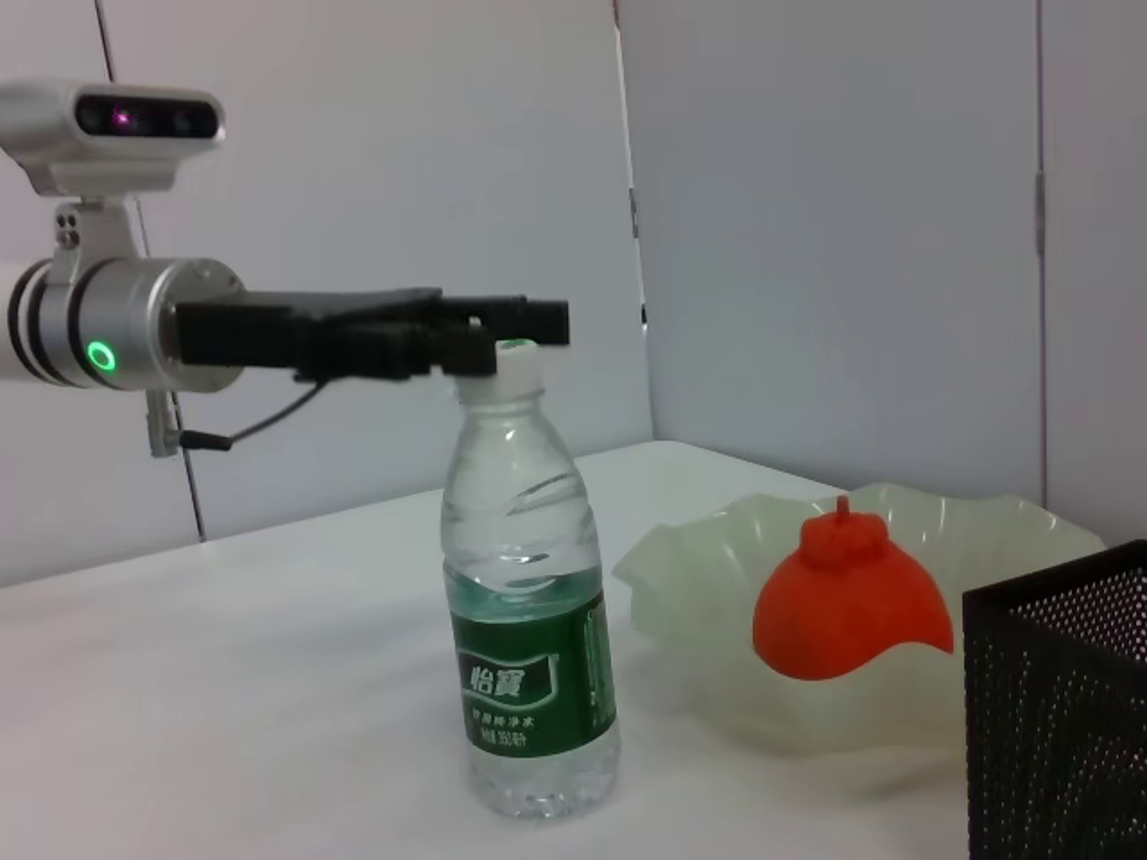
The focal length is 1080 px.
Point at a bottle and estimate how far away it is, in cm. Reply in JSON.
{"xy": [520, 529], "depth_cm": 39.1}
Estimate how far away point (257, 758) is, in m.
0.484
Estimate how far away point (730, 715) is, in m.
0.477
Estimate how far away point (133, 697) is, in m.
0.561
